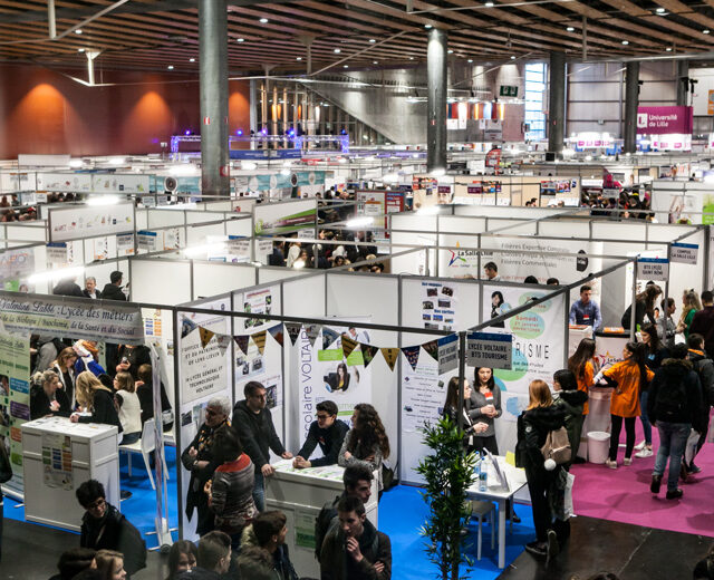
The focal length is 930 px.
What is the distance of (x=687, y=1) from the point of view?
68.0ft

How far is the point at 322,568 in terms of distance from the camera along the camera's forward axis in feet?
19.0

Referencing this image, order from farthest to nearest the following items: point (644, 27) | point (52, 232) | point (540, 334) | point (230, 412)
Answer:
point (644, 27), point (52, 232), point (540, 334), point (230, 412)

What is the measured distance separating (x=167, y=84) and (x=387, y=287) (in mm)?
33882

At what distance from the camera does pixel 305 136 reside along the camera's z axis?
147ft

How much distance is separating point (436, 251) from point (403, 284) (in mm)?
3985

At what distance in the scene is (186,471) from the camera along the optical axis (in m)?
6.67

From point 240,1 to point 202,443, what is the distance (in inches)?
579

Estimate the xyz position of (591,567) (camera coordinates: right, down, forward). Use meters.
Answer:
(1.82, 2.15, 7.18)

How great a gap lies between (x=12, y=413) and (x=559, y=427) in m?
4.52

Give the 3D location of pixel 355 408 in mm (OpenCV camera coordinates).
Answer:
(-11, 816, 6363)

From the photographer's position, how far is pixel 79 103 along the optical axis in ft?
121

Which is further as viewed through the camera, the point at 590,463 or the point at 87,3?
the point at 87,3

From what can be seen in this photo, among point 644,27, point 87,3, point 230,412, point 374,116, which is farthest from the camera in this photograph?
point 374,116

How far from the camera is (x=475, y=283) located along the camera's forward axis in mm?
8898

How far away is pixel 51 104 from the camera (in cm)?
3550

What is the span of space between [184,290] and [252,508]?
4.57 meters

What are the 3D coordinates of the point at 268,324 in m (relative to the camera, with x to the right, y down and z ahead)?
(-0.74, 0.28, 7.72)

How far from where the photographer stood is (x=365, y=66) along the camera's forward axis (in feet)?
131

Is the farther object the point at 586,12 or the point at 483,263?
the point at 586,12

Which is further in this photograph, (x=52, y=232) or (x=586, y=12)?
(x=586, y=12)

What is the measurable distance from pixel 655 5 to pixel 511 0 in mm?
4328

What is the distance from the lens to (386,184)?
77.8ft
